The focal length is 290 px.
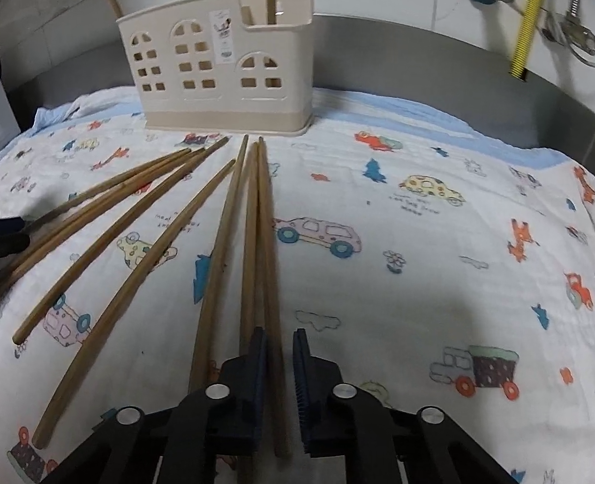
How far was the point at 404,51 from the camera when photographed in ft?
0.896

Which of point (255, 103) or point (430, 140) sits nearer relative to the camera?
point (255, 103)

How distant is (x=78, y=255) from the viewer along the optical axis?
0.527ft

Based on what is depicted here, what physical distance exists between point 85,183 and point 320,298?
242 mm

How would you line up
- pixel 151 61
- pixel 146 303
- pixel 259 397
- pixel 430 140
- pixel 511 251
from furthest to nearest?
pixel 430 140, pixel 151 61, pixel 511 251, pixel 146 303, pixel 259 397

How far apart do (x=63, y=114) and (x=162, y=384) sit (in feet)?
1.782

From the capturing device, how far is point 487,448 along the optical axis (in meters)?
0.087

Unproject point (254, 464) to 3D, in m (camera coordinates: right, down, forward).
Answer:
(-0.016, 0.088, 0.089)

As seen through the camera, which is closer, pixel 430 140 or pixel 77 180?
pixel 77 180

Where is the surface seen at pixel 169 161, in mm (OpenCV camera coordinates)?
(-110, -72, 229)

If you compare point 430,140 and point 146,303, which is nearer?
point 146,303

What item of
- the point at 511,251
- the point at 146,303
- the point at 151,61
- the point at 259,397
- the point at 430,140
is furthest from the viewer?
the point at 430,140

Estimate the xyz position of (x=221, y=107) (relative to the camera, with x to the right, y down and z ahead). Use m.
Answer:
(-0.070, -0.130, 0.248)

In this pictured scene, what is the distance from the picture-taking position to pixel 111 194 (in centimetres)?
20.0

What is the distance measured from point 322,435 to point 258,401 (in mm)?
22

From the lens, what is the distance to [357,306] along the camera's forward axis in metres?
0.141

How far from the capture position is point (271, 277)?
0.149m

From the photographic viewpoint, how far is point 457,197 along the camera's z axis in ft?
0.668

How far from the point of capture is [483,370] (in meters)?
0.114

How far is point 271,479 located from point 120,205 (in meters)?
0.209

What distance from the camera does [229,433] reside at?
0.200 ft

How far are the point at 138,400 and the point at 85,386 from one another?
1.32 inches

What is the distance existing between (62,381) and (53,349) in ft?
0.082
